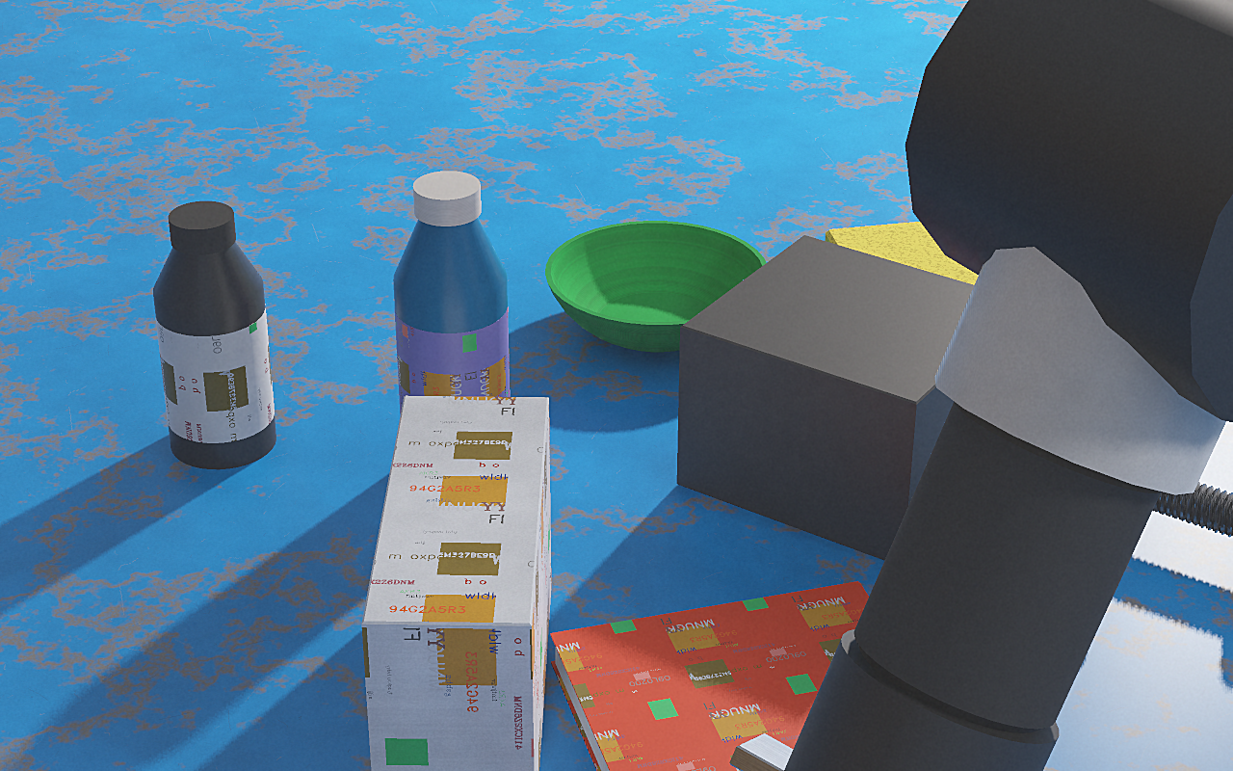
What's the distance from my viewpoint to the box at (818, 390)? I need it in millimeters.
Looks like 990 mm.
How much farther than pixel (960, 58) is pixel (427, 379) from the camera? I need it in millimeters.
Depth difference is 472 mm.
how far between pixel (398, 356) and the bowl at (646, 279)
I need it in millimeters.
Approximately 231 mm.
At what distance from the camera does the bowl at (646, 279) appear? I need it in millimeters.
Estimated at 1226 mm.
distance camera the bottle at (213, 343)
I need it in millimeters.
It's about 1040 mm away.
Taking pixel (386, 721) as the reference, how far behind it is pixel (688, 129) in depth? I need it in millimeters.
Around 592 mm, I think.
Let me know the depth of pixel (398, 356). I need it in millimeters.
About 1032 mm.
